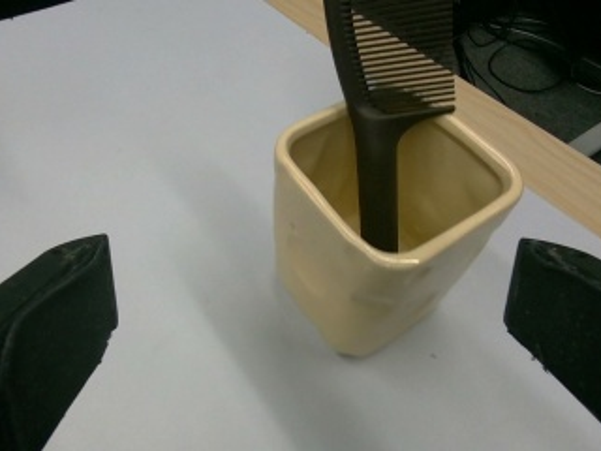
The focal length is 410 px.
### From where this photo was taken, how far away is point (410,151)?
20.7 centimetres

### Point (506,341): more than 40 centimetres from the lens or not? Write 1 for yes and 0 for no.
0

### Is point (190,27) nearer to the camera than point (261,279), or the other way round?
point (261,279)

### Between point (455,181) and point (175,136), which is nearer the lens?
point (455,181)

### How far is point (410,151) from point (261,279)?
11.7 centimetres

